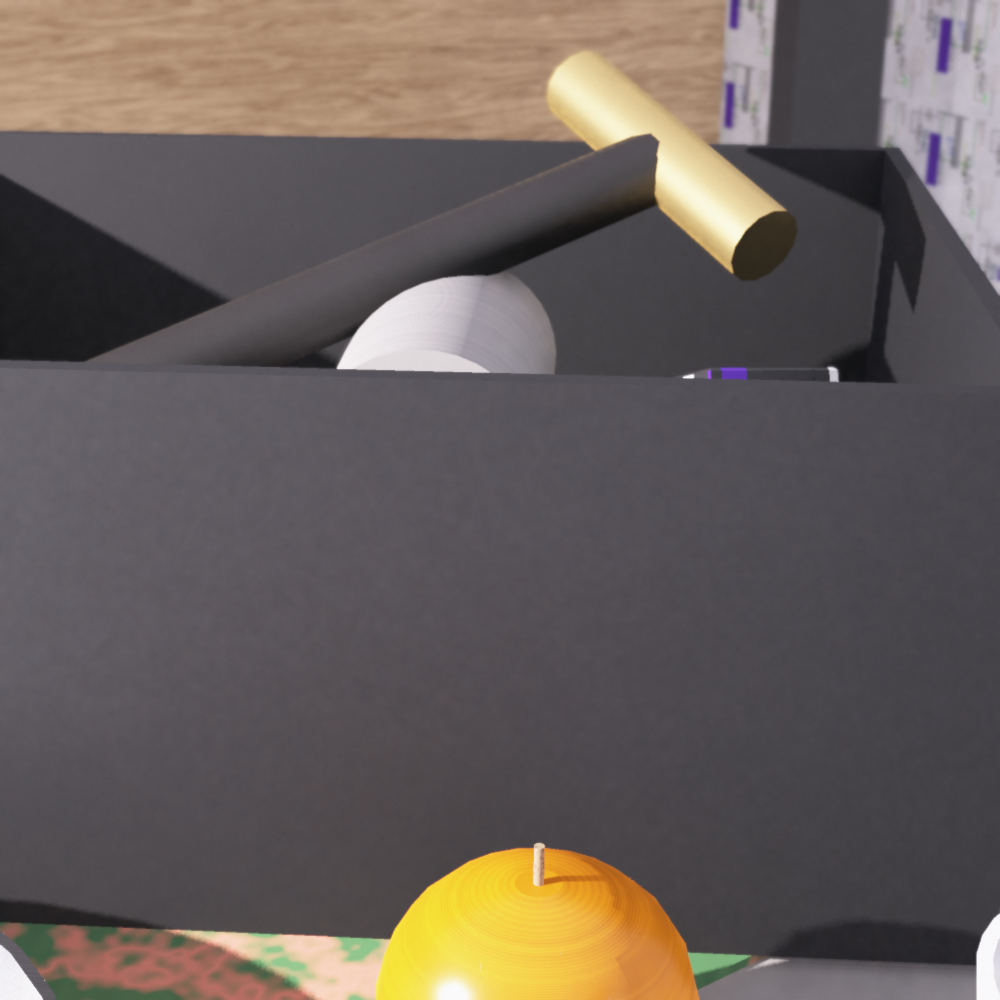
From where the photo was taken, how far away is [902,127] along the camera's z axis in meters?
4.343

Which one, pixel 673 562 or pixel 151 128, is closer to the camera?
pixel 673 562

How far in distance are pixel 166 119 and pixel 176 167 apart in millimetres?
3539

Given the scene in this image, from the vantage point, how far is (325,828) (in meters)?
0.509

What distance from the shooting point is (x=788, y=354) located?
2.470 ft

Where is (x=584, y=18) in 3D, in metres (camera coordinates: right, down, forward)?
(0.215, -1.223, 4.618)

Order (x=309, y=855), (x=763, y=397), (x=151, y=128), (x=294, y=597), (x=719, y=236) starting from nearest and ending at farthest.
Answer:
(x=763, y=397), (x=294, y=597), (x=309, y=855), (x=719, y=236), (x=151, y=128)

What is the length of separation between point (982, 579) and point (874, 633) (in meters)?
0.031

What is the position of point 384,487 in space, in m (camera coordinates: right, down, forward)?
(-0.030, -0.003, 0.468)

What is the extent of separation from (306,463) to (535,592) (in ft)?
0.225

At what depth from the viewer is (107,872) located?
520 millimetres

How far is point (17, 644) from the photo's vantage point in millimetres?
493

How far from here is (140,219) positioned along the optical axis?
0.749m

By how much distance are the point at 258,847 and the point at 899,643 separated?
0.613ft

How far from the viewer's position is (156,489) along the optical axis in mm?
473

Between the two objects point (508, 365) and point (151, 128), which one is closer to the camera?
point (508, 365)

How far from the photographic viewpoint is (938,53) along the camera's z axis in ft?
13.760
